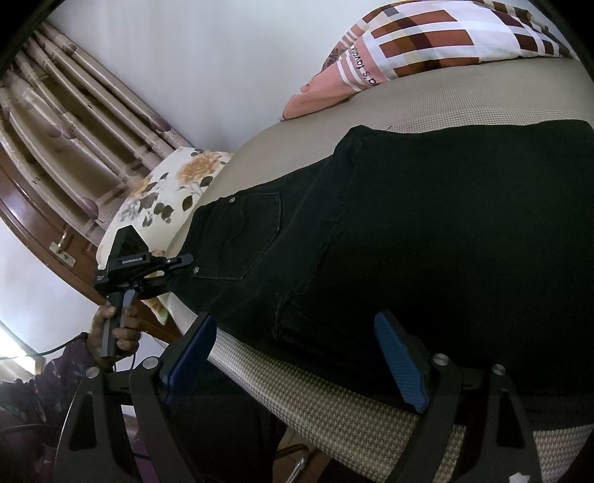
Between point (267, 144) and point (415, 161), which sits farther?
point (267, 144)

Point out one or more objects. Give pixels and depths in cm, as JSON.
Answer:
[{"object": "floral pillow", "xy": [163, 193], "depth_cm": 69.1}, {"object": "beige houndstooth mattress", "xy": [334, 412], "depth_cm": 10.6}]

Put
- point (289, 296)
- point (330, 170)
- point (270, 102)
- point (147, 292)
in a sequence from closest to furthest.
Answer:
1. point (289, 296)
2. point (330, 170)
3. point (147, 292)
4. point (270, 102)

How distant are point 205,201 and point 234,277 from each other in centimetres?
44.5

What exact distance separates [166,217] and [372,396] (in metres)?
0.740

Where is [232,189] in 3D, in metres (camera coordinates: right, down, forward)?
(-0.143, -0.144, 0.495)

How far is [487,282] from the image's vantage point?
0.086m

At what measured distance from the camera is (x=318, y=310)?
0.479ft

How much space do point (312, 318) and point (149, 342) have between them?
1.373m

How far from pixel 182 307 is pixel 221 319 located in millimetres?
163

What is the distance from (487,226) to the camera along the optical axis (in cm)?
9.7

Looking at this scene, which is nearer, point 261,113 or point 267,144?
point 267,144

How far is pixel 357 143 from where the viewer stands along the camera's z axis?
209 millimetres

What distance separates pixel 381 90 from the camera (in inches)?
12.20

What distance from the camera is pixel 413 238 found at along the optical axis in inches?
5.06

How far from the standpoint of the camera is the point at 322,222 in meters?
0.189

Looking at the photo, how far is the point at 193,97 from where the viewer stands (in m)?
0.760

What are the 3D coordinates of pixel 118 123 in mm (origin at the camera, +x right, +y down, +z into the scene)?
(-863, -629, 731)
